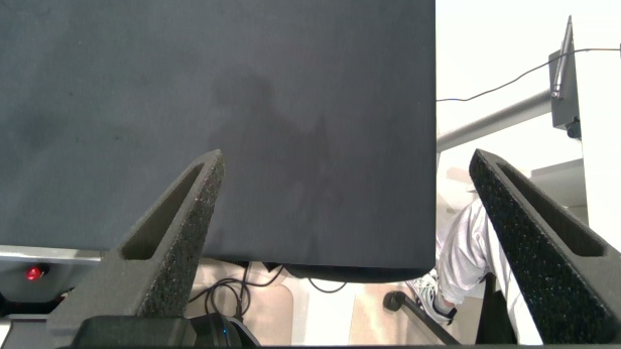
Compute the depth of the point at 232,226 in camera coordinates.
Answer: Around 0.340 m
Report the depth difference of the point at 347,312 with respect to the point at 489,265.
Answer: Around 0.286 m
Where along the depth axis is the point at 12,130, counting from the camera?
Answer: Around 0.301 m
How far does the point at 172,27 lie from the point of view of this shot?
Answer: Around 0.357 m
